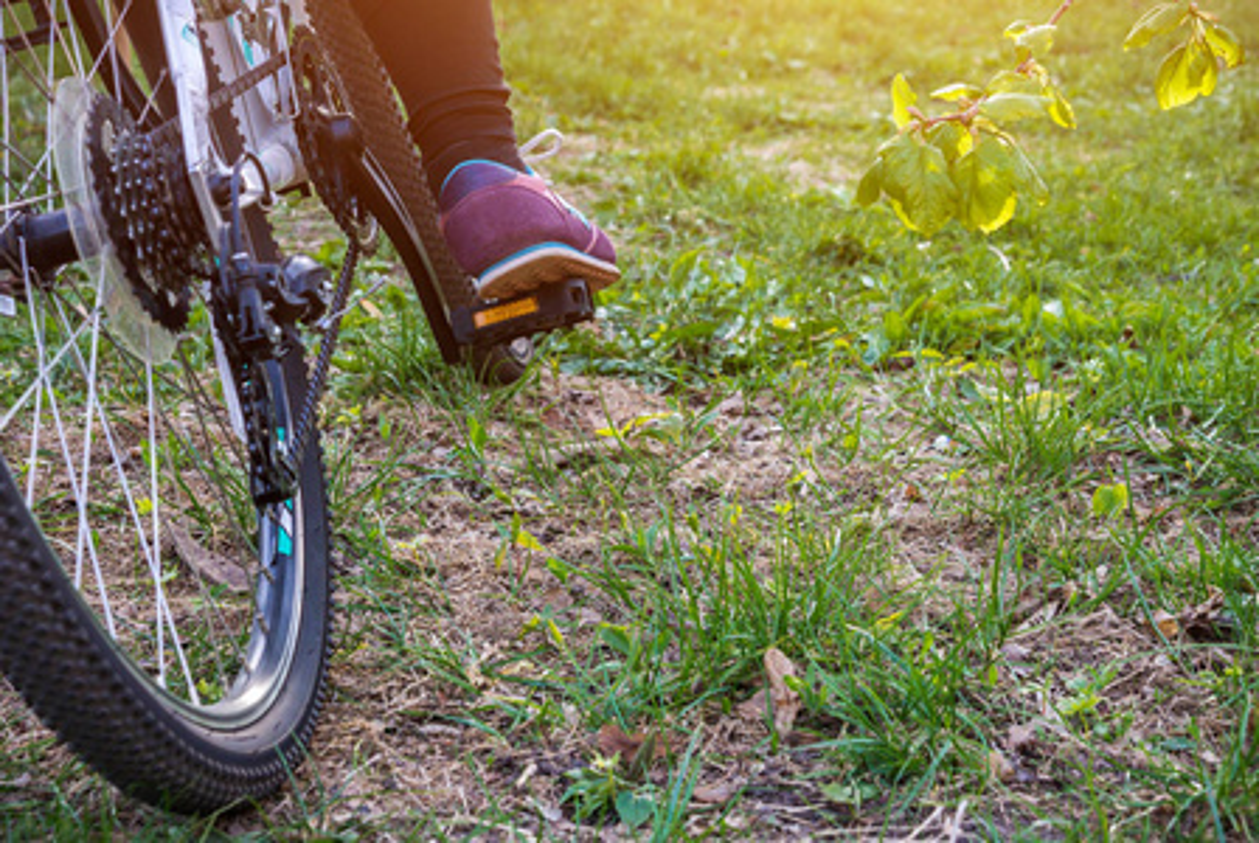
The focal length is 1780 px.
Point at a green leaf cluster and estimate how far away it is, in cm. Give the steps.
Pixel: (959, 158)
Endpoints: (861, 203), (1063, 102)
Span in the image = √((1063 − 861)² + (203 − 102)²) = 226 px
Actual span ≈ 14.1 cm
Depth = focal length × actual span ÷ span in the image = 1780 × 14.1 ÷ 226 = 111.1 cm
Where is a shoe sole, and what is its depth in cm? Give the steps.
Pixel: (543, 273)
Endpoints: (479, 279), (614, 265)
Span in the image = √((614 − 479)² + (279 − 265)²) = 136 px
Actual span ≈ 10.3 cm
Depth = focal length × actual span ÷ span in the image = 1780 × 10.3 ÷ 136 = 134.8 cm
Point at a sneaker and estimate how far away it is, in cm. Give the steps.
Pixel: (518, 231)
Endpoints: (442, 195), (616, 279)
Span in the image = √((616 − 442)² + (279 − 195)²) = 193 px
Actual span ≈ 14.7 cm
Depth = focal length × actual span ÷ span in the image = 1780 × 14.7 ÷ 193 = 135.6 cm
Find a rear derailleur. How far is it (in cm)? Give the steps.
Pixel: (259, 358)
Endpoints: (268, 265), (268, 504)
Span in the image = 504 − 265 = 239 px
Actual span ≈ 14.5 cm
Depth = focal length × actual span ÷ span in the image = 1780 × 14.5 ÷ 239 = 108.0 cm
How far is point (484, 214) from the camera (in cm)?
134.7
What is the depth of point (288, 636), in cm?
109.0
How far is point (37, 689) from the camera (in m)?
0.91
